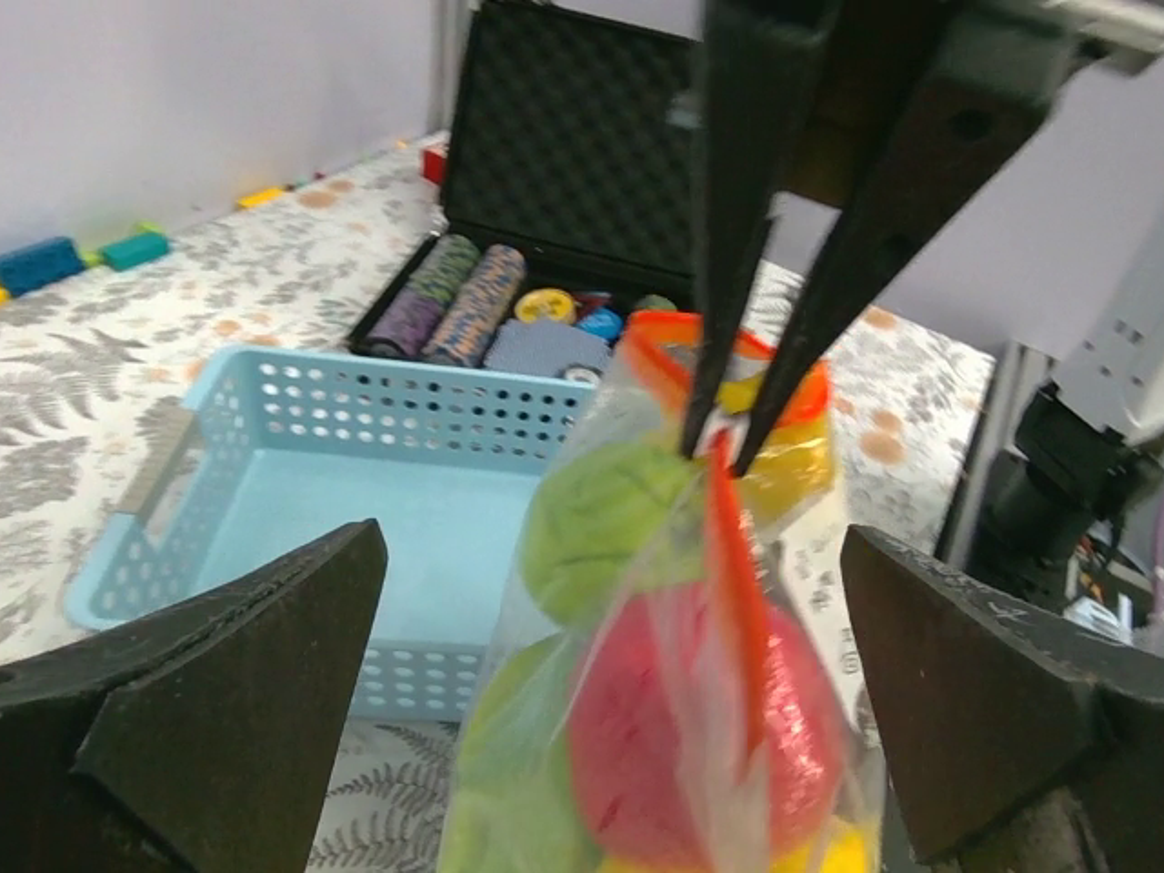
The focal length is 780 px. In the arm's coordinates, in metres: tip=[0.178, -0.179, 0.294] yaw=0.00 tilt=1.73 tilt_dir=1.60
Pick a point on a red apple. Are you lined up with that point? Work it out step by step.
Red apple: at (624, 726)
Going straight down, the gripper lands at: (569, 718)
Gap right in the image ~ 0.012 m
Gap up in the image ~ -0.006 m
Image right, in the arm's axes = (cos(yaw), sin(yaw)) = (cos(0.00), sin(0.00)) = (1.000, 0.000)
Image up, in the arm's axes = (-sin(yaw), cos(yaw)) = (0.000, 1.000)
Move = gap right * image right + gap up * image up = 0.012 * (1.000, 0.000) + (-0.006) * (0.000, 1.000) = (0.012, -0.006) m
New position = tip + move = (0.178, -0.179) + (0.012, -0.006) = (0.190, -0.185) m
Distance to move = sqrt(0.012**2 + (-0.006)**2) = 0.013 m
Lined up (within 0.02 m)? 0.013 < 0.02, so yes
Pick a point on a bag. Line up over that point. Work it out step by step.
Bag: at (666, 753)
Going straight down, the gripper lands at: (569, 718)
Gap right in the image ~ 0.021 m
Gap up in the image ~ -0.014 m
Image right, in the arm's axes = (cos(yaw), sin(yaw)) = (cos(0.00), sin(0.00)) = (1.000, 0.000)
Image up, in the arm's axes = (-sin(yaw), cos(yaw)) = (0.000, 1.000)
Move = gap right * image right + gap up * image up = 0.021 * (1.000, 0.000) + (-0.014) * (0.000, 1.000) = (0.021, -0.014) m
New position = tip + move = (0.178, -0.179) + (0.021, -0.014) = (0.199, -0.193) m
Distance to move = sqrt(0.021**2 + (-0.014)**2) = 0.025 m
Lined up before the move (within 0.02 m)? 0.025 >= 0.02, so no
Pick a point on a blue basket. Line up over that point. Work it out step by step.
Blue basket: at (319, 441)
Going straight down, the gripper lands at: (569, 718)
Gap right in the image ~ -0.166 m
Gap up in the image ~ 0.303 m
Image right, in the arm's axes = (cos(yaw), sin(yaw)) = (cos(0.00), sin(0.00)) = (1.000, 0.000)
Image up, in the arm's axes = (-sin(yaw), cos(yaw)) = (0.000, 1.000)
Move = gap right * image right + gap up * image up = -0.166 * (1.000, 0.000) + 0.303 * (0.000, 1.000) = (-0.166, 0.303) m
New position = tip + move = (0.178, -0.179) + (-0.166, 0.303) = (0.012, 0.124) m
Distance to move = sqrt((-0.166)**2 + 0.303**2) = 0.345 m
Lined up before the move (within 0.02 m)? 0.345 >= 0.02, so no
